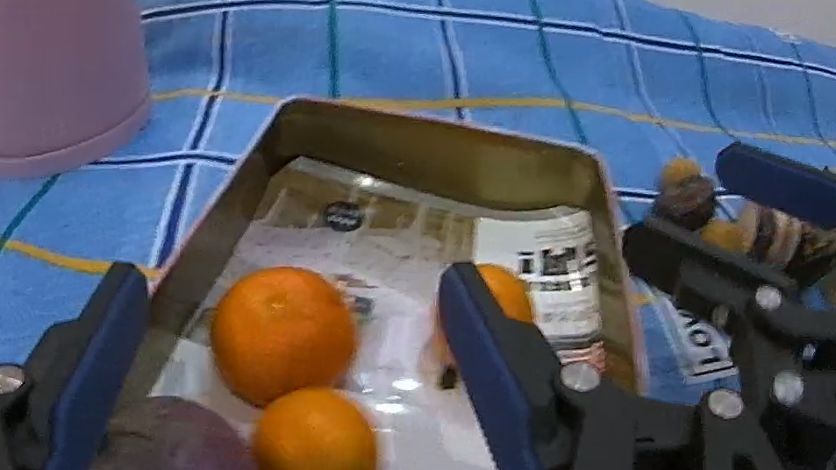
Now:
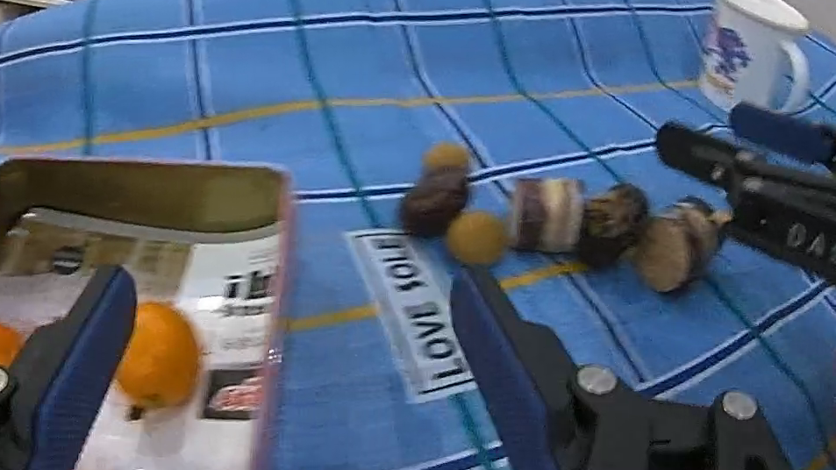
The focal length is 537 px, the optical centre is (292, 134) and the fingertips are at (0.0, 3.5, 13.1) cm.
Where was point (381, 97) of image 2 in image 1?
[613, 107]
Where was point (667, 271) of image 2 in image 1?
out of view
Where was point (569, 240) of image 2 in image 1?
[787, 257]
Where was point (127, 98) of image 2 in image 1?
[375, 65]
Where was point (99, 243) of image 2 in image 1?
[376, 203]
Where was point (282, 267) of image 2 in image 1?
[605, 247]
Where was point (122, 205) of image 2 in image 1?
[406, 167]
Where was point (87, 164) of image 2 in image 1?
[394, 118]
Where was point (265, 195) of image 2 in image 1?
[560, 178]
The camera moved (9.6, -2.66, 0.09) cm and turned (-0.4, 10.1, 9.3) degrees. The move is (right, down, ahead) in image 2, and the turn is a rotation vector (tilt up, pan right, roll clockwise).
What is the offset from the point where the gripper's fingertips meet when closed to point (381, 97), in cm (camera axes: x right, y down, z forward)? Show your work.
In image 1: (613, 107)
Lens distortion: too large to triangulate
Depth by eye ≈ 35.5 cm
Right of the camera = (x − centre x) × depth ÷ focal length = (381 − 292) × 35.5 ÷ 537 = 5.9 cm
Down from the camera = (y − centre y) × depth ÷ focal length = (97 − 134) × 35.5 ÷ 537 = -2.4 cm
From the fingertips = (right, down, depth) − fingertips = (5.9, -2.4, 35.5) − (0.0, 3.5, 13.1) = (5.9, -5.9, 22.4) cm
If I closed now, would that point be between the fingertips? no
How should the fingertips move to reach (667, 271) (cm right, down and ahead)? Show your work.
In image 1: out of view, so can't triangulate
Depth by eye ≈ 20.2 cm
Right of the camera ≈ 17.8 cm
Down from the camera ≈ 6.5 cm
From the fingertips = (right, down, depth) − fingertips = (17.8, 6.5, 20.2) − (0.0, 3.5, 13.1) = (17.8, 3.0, 7.1) cm
If I closed now, would that point be between the fingertips? no
